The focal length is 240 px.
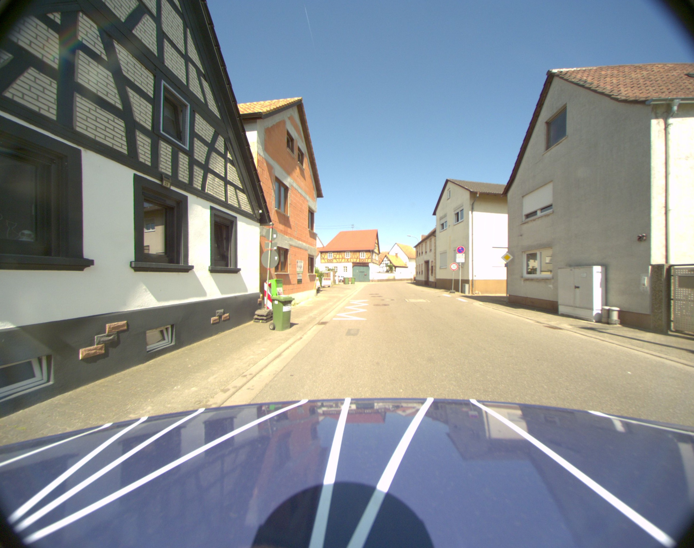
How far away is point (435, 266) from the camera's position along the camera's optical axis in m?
27.0

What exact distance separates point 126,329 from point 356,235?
4961 cm

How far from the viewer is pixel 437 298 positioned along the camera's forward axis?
16.2m

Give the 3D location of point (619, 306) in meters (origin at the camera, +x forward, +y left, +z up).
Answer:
(7.09, -7.90, -0.85)

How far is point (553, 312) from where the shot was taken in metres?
9.81

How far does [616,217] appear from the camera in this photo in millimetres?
7172

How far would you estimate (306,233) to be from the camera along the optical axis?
14.3 m

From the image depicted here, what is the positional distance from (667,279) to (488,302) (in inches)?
338

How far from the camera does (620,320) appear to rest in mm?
7110

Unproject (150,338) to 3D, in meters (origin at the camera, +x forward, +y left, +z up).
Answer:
(4.17, 3.38, -1.05)

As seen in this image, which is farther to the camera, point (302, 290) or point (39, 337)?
point (302, 290)

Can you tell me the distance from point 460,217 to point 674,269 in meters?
15.2

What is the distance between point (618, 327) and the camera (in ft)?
22.6

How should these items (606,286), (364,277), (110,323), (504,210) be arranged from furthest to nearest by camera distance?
1. (364,277)
2. (504,210)
3. (606,286)
4. (110,323)

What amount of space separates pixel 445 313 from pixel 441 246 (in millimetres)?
16264

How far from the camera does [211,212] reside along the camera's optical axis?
5.79m

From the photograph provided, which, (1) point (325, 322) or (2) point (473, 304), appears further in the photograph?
(2) point (473, 304)

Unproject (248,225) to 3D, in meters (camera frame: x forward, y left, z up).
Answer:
(7.43, 3.04, 1.57)

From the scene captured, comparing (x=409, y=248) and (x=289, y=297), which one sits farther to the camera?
(x=409, y=248)

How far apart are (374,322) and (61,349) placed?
7084 millimetres

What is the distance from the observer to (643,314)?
6432 millimetres

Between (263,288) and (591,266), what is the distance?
11.4 m

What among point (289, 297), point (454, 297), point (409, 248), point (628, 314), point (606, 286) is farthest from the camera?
point (409, 248)
